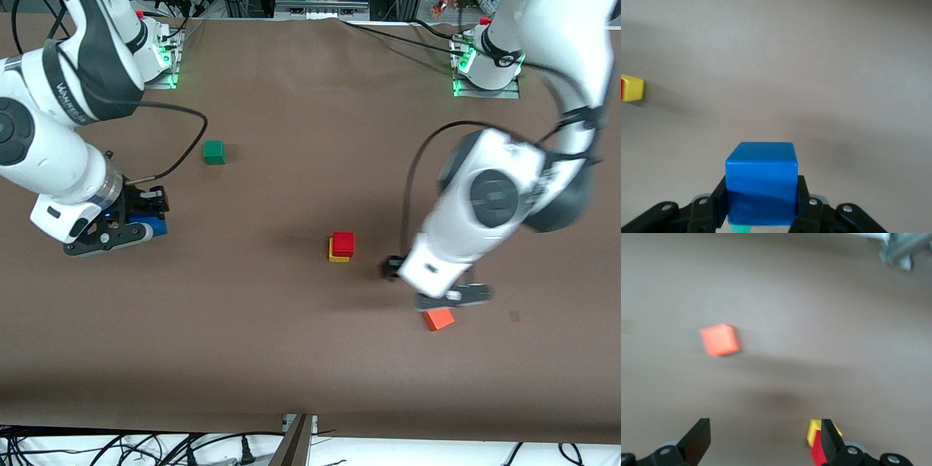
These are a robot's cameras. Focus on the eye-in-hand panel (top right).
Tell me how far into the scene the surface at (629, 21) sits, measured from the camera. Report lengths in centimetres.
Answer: 42.4
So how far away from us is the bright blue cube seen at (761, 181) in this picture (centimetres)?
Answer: 13.2
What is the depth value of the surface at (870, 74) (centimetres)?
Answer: 41.8
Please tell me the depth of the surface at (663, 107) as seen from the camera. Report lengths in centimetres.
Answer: 46.4
